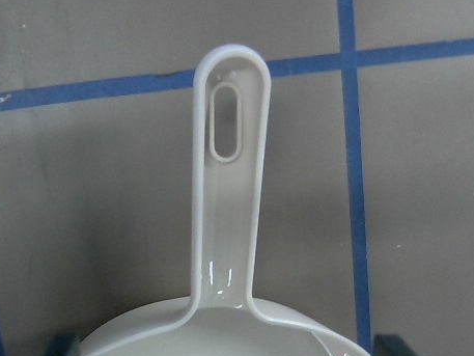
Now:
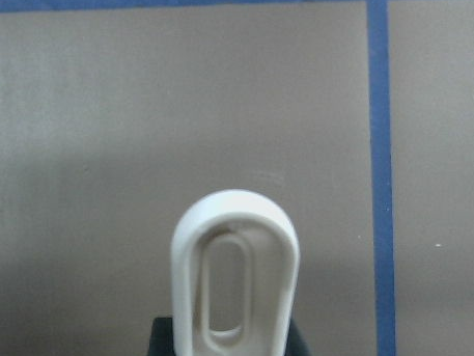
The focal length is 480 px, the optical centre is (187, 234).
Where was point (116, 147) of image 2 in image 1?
[161, 196]
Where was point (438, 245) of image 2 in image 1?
[397, 250]
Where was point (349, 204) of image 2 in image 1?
[332, 226]
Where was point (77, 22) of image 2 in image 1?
[127, 106]
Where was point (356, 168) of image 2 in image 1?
[336, 199]
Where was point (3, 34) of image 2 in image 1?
[73, 119]
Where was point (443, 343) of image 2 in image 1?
[402, 319]
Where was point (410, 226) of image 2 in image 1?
[377, 238]
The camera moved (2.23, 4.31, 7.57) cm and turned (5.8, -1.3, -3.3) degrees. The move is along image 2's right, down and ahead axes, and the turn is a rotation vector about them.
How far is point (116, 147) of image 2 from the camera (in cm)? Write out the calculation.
Same point in image 1: (161, 196)
Lens distortion: small
Corrected for the turn = (161, 196) rotated by (-5.8, 1.3, 3.3) degrees = (173, 244)
Parallax in y = 244 − 147 = 97 px
Pixels from centre = 244 − 234 = 10 px
Depth = (focal length × move down − pixels from centre × move ahead) ÷ parallax = (480 × 4.31 − 10 × 7.57) ÷ 97 = (2068.8 − 75.7) ÷ 97 = 1993.1 ÷ 97 = 20.5 cm
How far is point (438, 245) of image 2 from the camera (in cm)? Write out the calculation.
Same point in image 1: (397, 250)
Lens distortion: small
Corrected for the turn = (397, 250) rotated by (-5.8, 1.3, 3.3) degrees = (410, 312)
Parallax in y = 312 − 245 = 67 px
Pixels from centre = 312 − 234 = 78 px
Depth = (focal length × move down − pixels from centre × move ahead) ÷ parallax = (480 × 4.31 − 78 × 7.57) ÷ 67 = (2068.8 − 590.46) ÷ 67 = 1478.34 ÷ 67 = 22.1 cm
